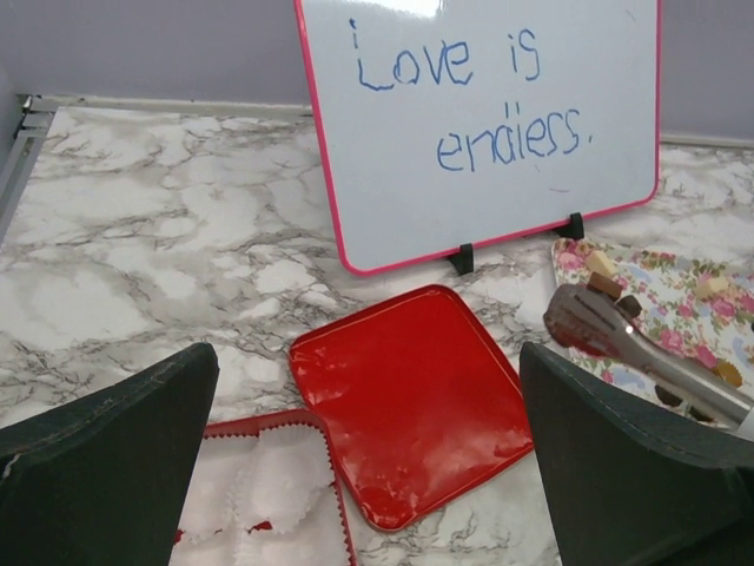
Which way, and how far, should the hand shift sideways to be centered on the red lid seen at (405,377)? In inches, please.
About 0.9 in to the right.
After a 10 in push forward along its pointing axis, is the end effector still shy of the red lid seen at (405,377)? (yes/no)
No.
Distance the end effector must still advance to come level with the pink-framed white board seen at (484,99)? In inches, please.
15.4 in forward.
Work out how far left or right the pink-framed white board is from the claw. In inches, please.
Roughly 4.1 in to the right.
